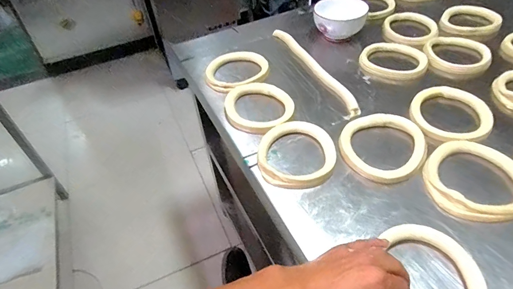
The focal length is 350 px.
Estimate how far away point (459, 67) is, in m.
0.809
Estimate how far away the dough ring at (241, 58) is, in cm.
83.9
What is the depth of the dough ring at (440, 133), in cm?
66.5
